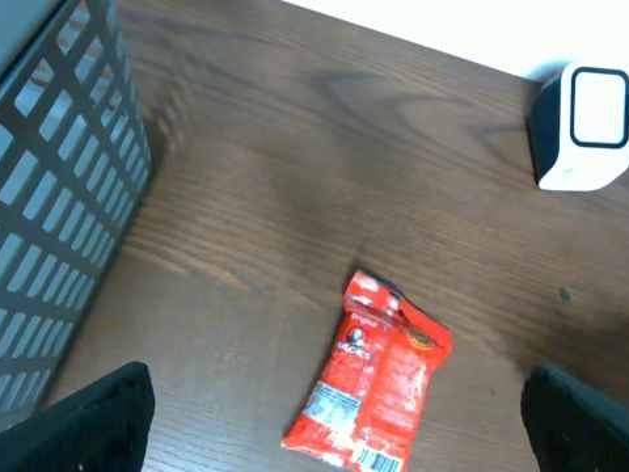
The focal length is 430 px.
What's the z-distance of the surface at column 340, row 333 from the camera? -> 0.390 m
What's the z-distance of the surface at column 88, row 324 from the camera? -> 0.391 m
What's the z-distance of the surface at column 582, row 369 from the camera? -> 0.428 m
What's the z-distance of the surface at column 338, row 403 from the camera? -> 0.364 m
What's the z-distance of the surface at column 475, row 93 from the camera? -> 0.519 m
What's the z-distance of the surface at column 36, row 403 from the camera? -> 0.328 m
